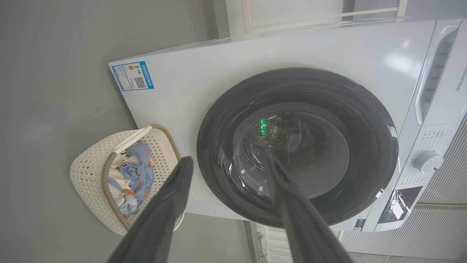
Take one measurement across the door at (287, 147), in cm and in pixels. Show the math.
True size ~ 44.4 cm
Edges: (197, 154), (394, 140)
Size in the image = sqrt((394 - 197)**2 + (154 - 140)**2) = 197 px
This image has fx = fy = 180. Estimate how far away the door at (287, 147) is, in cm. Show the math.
Distance from the camera = focal length * true size / size in the image = 180 * 44.4 / 197 = 40.6 cm
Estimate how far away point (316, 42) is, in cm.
32.8
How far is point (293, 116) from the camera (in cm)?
44.6
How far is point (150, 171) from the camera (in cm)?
52.1
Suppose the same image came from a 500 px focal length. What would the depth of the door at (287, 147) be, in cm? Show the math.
Distance from the camera = focal length * true size / size in the image = 500 * 44.4 / 197 = 112.7 cm
